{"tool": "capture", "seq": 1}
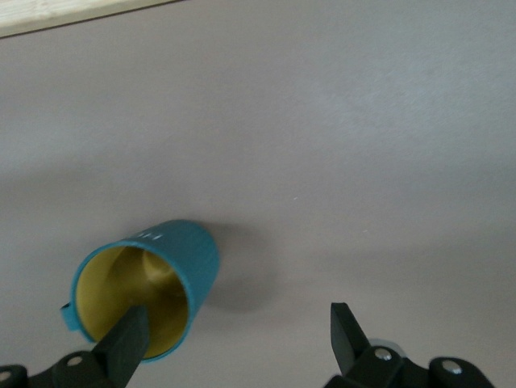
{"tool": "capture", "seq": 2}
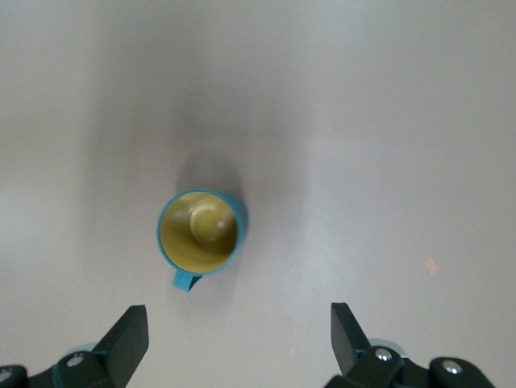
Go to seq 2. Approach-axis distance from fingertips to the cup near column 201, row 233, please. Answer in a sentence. Along the gripper's pointing direction, the cup near column 201, row 233 lies ahead of the fingertips by 222 mm.
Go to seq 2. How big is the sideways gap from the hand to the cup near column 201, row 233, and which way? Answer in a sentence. Relative to the jaws, the side-to-side position of the cup near column 201, row 233 is 60 mm left.
